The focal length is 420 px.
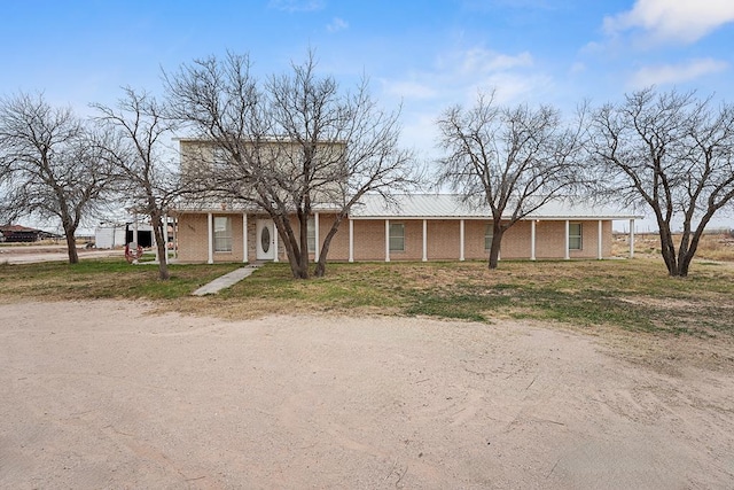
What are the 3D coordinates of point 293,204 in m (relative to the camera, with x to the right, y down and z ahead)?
(-2.41, -1.31, 13.55)

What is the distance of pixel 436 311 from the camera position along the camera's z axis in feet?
27.0

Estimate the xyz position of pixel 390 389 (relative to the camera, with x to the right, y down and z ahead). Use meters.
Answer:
(0.24, 1.45, 4.19)

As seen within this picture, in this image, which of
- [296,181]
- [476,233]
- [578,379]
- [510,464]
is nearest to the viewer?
[510,464]

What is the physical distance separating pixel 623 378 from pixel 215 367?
4562 millimetres

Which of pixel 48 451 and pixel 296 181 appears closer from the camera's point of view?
pixel 48 451

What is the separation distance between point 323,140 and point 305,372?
9.84 m

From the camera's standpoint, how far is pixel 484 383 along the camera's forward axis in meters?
4.36

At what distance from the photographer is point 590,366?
489cm

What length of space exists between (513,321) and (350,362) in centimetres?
357

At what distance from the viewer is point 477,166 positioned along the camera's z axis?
55.4 feet

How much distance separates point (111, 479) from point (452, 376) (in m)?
3.20

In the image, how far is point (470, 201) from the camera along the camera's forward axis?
1986 centimetres

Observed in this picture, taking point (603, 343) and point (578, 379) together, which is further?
point (603, 343)

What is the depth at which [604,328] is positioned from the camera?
266 inches

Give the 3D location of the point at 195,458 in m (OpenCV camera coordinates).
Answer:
(-1.19, 1.49, 2.90)

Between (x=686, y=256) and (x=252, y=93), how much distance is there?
15.3 metres

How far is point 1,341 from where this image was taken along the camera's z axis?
6199 mm

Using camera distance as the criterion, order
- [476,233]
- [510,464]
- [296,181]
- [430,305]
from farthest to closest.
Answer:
1. [476,233]
2. [296,181]
3. [430,305]
4. [510,464]

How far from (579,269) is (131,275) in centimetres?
1715

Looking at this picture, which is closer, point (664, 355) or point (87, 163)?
point (664, 355)

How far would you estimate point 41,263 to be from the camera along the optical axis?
21.4 metres

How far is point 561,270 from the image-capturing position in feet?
54.4
